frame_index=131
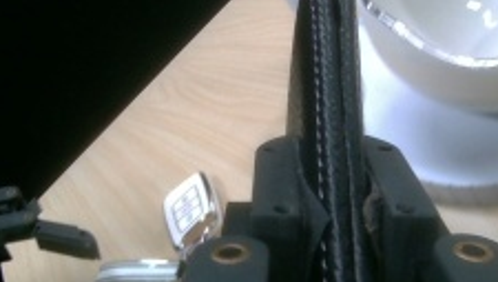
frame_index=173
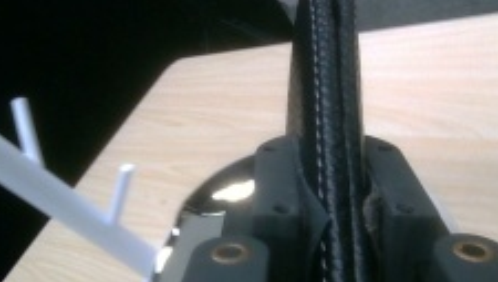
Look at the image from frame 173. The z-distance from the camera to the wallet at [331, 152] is 0.091 metres.
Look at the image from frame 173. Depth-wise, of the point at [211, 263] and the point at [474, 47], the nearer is the point at [211, 263].
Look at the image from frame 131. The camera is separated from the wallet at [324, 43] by 0.117 metres.
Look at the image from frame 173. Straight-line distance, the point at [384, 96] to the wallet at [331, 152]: 0.295 metres.
